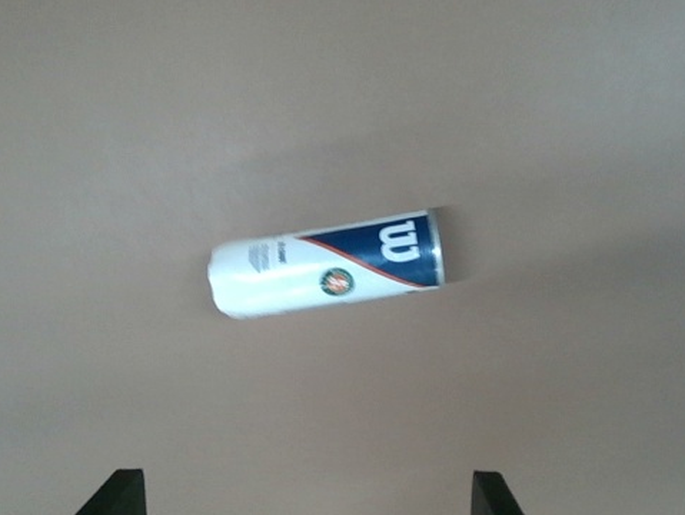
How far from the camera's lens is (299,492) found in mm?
600

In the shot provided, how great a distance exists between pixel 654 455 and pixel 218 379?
0.47 m

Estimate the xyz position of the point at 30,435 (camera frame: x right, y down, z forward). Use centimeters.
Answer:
(-35.6, 20.3, 61.6)

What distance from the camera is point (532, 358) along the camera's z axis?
0.56m

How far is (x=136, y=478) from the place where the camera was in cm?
14.5

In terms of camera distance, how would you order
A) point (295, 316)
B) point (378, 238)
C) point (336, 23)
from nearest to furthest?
point (378, 238) < point (336, 23) < point (295, 316)

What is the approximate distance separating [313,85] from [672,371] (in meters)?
0.46

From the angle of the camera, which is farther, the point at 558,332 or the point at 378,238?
the point at 558,332

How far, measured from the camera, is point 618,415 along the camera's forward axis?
559 millimetres

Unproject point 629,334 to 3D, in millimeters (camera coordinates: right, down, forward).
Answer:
(287, 77, 547)

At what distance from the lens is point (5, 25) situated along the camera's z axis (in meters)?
0.55

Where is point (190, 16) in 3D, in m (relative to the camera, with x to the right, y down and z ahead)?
(-0.144, -0.227, 0.537)

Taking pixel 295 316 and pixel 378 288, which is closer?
pixel 378 288

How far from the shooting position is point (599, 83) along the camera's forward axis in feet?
1.70

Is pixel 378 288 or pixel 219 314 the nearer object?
pixel 378 288

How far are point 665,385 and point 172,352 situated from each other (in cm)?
51.3

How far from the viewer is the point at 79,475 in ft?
2.03

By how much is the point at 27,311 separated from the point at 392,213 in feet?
1.33

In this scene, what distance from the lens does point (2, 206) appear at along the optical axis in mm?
580

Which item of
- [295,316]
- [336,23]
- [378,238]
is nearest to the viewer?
[378,238]

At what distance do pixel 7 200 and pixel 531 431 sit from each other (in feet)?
1.96

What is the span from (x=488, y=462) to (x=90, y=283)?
0.46 m

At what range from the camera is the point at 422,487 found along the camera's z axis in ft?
1.93
